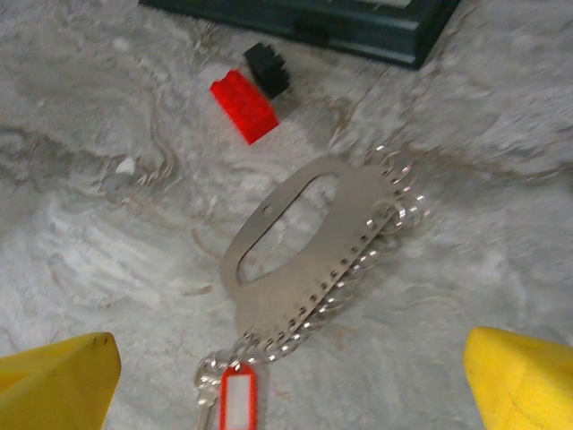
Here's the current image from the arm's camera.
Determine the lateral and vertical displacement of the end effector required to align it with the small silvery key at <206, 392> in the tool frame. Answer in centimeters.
It's 5.2 centimeters left and 12.4 centimeters down.

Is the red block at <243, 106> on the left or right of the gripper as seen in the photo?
Left, I think.

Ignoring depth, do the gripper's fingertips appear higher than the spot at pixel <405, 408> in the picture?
Yes.

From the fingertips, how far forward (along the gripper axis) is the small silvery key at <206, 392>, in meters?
0.082 meters more.

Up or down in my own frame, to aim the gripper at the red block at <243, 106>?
It's up in the gripper's frame.

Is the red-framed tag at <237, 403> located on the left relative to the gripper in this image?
Yes

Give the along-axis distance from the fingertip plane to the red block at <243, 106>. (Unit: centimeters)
Looks like 22.2 centimeters.

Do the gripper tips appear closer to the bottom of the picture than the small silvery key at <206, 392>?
No.

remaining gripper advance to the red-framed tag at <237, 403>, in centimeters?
Roughly 7.4 centimeters ahead of the tips.

